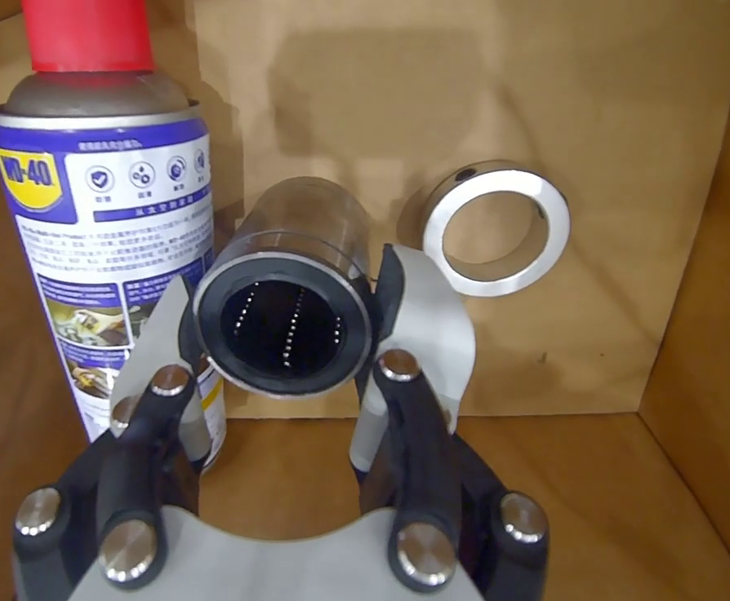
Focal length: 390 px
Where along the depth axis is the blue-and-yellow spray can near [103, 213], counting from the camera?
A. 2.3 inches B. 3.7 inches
B
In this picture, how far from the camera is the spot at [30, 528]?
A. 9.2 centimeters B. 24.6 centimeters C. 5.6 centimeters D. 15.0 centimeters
C
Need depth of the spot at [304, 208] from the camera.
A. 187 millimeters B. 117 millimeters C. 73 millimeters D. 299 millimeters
B
